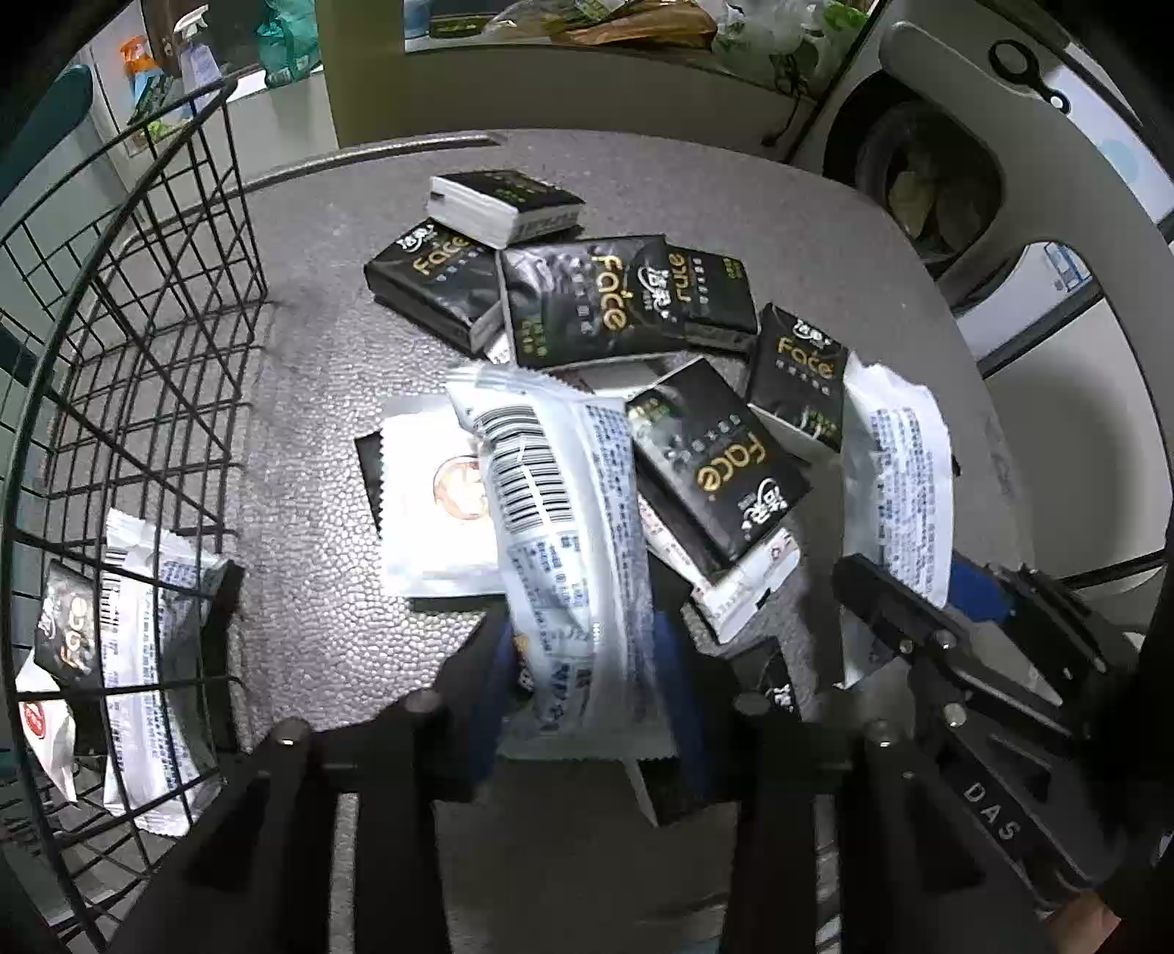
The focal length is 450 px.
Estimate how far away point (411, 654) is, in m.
0.14
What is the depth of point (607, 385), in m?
0.17
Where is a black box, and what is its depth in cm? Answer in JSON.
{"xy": [438, 276], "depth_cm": 15.5}
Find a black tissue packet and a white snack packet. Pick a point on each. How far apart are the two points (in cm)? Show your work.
Black tissue packet: pixel (588, 299), depth ≈ 14.3 cm
White snack packet: pixel (556, 445), depth ≈ 10.5 cm
Gap in the image plane ≈ 5.6 cm
Depth gap = 14.3 - 10.5 = 3.8 cm
Total distance = √(gap in the image plane² + depth gap²) = √(5.6² + 3.8²) = 6.8 cm
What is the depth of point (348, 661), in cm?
13.3
